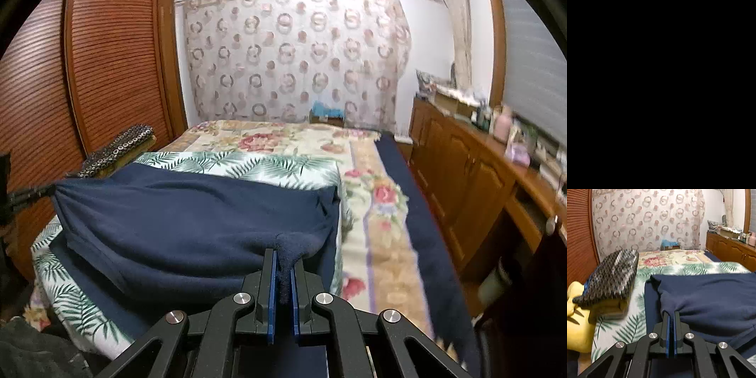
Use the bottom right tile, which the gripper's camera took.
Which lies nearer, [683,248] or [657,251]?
[657,251]

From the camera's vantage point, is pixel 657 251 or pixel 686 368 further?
pixel 657 251

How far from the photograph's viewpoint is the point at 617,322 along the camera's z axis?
227 mm

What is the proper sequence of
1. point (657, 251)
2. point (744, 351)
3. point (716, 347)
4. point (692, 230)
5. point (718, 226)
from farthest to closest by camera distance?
point (692, 230), point (718, 226), point (657, 251), point (744, 351), point (716, 347)

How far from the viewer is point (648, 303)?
269mm

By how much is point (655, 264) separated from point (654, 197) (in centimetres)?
143.7

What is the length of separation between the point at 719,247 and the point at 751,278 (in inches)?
67.11

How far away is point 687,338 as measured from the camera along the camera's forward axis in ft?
0.224

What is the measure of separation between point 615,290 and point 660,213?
1.974m

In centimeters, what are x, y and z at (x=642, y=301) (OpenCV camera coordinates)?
(-5.3, 4.7, 28.8)

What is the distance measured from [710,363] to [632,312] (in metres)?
0.233

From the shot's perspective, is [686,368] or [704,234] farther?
[704,234]

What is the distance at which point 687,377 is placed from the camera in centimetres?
11.7

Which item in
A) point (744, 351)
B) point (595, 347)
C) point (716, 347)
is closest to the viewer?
point (716, 347)

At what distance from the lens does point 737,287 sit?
0.300 m

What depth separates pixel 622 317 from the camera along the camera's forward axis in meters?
0.241

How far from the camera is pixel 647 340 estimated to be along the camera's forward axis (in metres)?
0.069

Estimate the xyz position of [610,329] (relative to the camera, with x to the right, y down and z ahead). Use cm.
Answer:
(-12.0, 10.2, 21.0)

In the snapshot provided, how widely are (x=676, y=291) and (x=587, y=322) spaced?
391 mm

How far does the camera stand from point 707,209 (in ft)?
5.615

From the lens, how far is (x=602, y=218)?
149.2 centimetres

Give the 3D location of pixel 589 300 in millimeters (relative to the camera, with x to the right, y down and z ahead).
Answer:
(-171, 38, 211)

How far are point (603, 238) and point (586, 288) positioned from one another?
6.271ft
